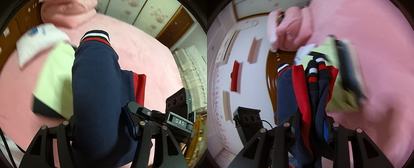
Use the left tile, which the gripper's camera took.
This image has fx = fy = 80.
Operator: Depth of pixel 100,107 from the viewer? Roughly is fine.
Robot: around 8 cm
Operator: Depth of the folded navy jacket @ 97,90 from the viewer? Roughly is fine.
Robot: around 8 cm
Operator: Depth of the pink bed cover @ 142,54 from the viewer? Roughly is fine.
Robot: around 64 cm
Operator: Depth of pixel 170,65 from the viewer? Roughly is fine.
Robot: around 77 cm
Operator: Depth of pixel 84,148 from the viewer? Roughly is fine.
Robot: around 6 cm
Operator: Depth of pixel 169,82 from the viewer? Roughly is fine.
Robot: around 62 cm
